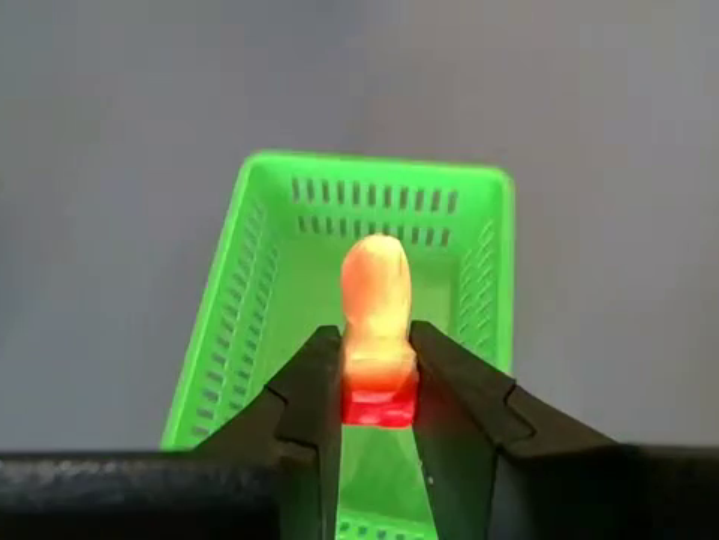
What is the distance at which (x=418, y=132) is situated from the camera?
0.288m

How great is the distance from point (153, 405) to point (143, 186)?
0.132 metres

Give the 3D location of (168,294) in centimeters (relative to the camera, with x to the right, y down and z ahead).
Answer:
(-10.2, 1.3, 25.0)

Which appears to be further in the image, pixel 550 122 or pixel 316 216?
pixel 550 122

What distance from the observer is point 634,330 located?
0.234 m

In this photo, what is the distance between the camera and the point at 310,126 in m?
0.294

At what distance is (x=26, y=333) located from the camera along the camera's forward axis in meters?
0.243

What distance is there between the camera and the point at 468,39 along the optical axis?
0.319 metres

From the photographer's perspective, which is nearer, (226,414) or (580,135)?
(226,414)

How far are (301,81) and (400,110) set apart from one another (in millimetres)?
68

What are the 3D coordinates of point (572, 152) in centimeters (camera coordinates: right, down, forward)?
(11.7, -6.5, 27.8)

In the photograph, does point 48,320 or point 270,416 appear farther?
point 48,320

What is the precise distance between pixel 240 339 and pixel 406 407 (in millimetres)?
120

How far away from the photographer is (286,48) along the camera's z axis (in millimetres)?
324

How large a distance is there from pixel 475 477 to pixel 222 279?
0.139 meters

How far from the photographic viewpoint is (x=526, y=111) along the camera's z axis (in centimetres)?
29.1

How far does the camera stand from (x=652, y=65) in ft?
0.990

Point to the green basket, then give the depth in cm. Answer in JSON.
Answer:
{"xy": [285, 239], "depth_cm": 23.8}
